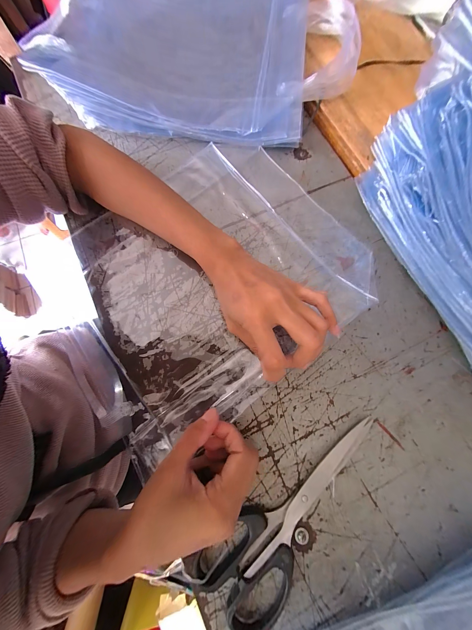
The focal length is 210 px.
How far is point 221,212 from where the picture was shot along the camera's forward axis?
25.2 centimetres

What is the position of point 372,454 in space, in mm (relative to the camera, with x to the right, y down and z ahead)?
(130, 133, 199)

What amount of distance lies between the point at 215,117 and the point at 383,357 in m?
0.355

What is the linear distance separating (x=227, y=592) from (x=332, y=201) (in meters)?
0.406

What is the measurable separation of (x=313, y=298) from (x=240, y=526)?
8.41 inches

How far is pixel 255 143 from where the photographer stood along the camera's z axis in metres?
0.264

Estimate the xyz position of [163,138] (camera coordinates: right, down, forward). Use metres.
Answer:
(-0.095, -0.232, 0.274)

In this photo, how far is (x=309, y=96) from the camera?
0.891ft

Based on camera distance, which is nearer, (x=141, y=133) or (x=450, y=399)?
(x=450, y=399)

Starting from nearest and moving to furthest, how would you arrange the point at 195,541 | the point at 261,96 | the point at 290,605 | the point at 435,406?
1. the point at 195,541
2. the point at 290,605
3. the point at 435,406
4. the point at 261,96

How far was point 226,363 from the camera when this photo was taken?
0.216m

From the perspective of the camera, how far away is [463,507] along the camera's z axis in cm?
19.2

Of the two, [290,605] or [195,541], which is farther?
[290,605]

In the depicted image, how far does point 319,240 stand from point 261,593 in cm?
33.8

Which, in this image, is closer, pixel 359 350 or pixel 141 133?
pixel 359 350

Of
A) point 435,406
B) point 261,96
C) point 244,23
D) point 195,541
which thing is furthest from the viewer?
point 244,23

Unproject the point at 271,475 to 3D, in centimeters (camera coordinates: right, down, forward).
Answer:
(3.3, 14.9, 19.4)

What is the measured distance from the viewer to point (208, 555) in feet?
0.596

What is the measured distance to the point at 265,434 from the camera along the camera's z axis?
0.201 meters

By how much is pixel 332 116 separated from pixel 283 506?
1.486ft

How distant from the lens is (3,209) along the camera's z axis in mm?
187

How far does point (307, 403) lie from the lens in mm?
208

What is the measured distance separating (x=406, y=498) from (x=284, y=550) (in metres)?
0.121
